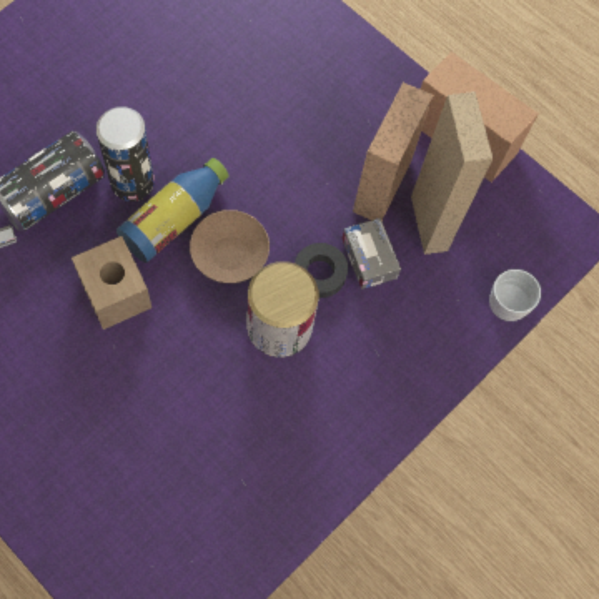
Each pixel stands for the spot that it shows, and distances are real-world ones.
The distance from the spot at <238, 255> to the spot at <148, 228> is 11.3 centimetres.
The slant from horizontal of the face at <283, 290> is 0°.
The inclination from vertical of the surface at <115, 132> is 90°.
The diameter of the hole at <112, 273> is 2.8 centimetres.
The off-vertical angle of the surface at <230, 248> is 90°.
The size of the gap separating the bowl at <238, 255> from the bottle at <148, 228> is 0.8 centimetres.
